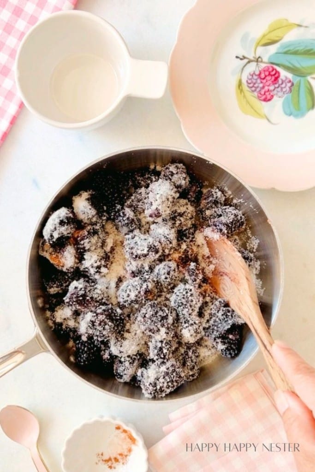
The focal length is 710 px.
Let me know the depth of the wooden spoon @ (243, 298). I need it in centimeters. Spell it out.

fifty-six centimetres

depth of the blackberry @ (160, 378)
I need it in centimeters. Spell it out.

fifty-six centimetres

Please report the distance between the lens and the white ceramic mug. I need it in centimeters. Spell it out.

sixty-two centimetres

